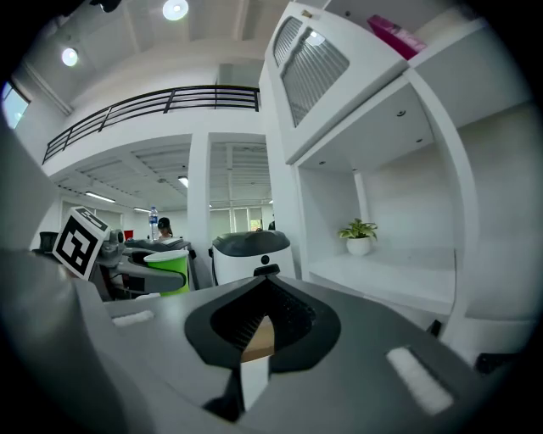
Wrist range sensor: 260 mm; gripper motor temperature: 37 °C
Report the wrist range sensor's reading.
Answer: The wrist range sensor reads 260 mm.
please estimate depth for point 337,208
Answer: 31 centimetres
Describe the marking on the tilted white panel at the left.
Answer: A black-and-white square fiducial-style marker
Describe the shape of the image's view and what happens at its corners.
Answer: Fisheye view with dark corners
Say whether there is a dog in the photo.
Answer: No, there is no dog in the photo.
